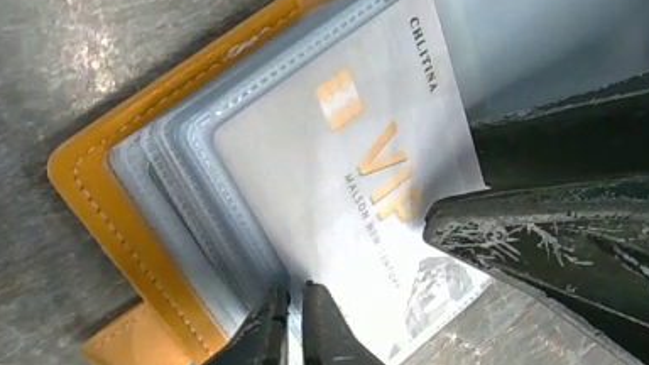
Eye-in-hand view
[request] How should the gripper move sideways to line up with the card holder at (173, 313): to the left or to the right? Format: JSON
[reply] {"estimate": "left"}
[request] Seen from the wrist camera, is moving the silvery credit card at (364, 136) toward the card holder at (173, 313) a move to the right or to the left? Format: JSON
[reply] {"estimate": "left"}
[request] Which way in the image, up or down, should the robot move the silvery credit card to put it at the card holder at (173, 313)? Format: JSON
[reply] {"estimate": "down"}
